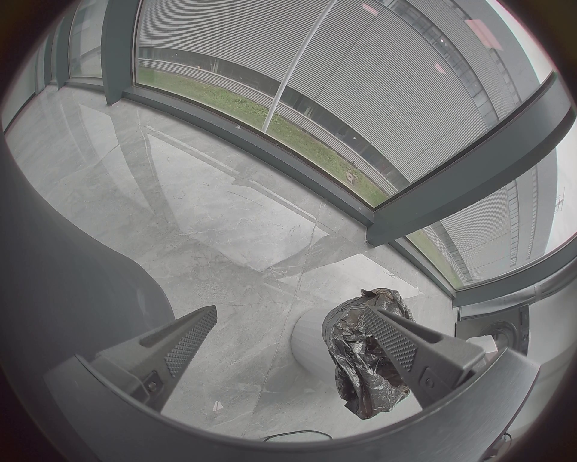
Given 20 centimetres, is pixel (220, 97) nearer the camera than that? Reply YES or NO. NO.
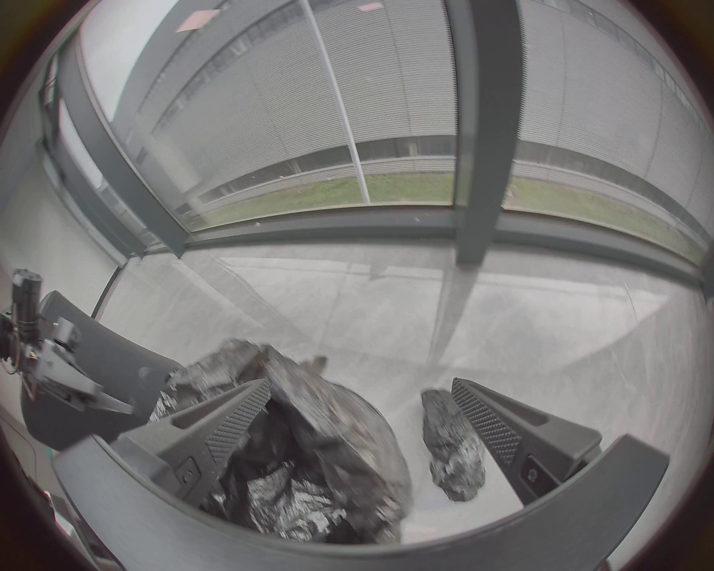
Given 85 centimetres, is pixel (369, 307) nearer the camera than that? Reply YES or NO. YES.
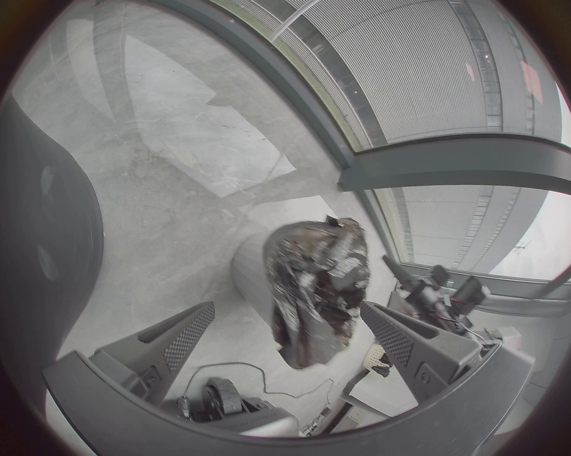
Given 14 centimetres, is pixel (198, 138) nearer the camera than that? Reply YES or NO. NO.
